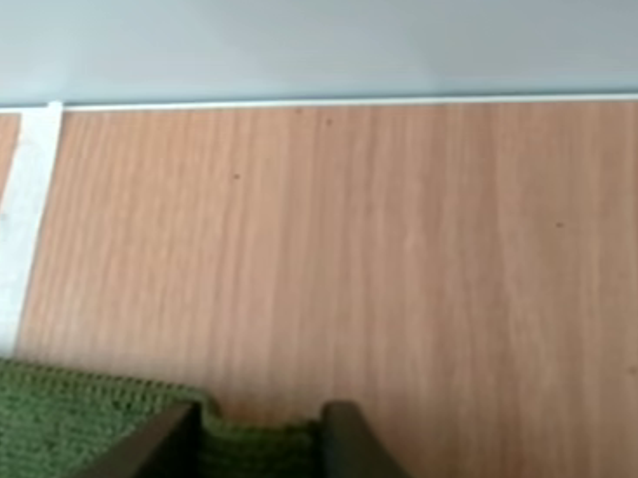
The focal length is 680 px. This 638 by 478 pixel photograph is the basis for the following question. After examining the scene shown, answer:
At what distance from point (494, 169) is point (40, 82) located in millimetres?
103

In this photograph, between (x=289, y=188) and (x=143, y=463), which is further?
(x=289, y=188)

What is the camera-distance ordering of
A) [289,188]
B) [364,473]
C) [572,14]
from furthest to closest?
[289,188]
[572,14]
[364,473]

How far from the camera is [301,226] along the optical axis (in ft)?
0.452

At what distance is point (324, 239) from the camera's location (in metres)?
0.136

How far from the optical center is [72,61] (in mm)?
147

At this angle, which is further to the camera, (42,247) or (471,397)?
(42,247)

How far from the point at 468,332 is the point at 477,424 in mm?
17

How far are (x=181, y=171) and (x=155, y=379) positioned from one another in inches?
1.77

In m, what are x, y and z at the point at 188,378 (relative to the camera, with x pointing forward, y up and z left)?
(0.135, -0.028, 0.026)

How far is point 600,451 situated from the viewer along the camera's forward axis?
0.112m

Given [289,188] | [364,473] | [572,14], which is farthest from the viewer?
[289,188]

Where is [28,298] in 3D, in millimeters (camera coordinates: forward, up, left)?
(151, -13, 64)

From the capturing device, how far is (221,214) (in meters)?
0.143

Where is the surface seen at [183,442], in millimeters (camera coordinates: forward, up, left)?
(107, -32, 21)

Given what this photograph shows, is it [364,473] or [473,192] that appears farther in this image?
[473,192]

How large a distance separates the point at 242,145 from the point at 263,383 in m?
0.051

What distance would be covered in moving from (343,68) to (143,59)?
0.139 ft

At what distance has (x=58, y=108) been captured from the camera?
16.2cm

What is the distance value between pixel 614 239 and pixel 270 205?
2.65 inches

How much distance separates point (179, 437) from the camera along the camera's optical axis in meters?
0.105

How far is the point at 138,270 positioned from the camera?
14.5 cm

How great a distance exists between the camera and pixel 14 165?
0.162m
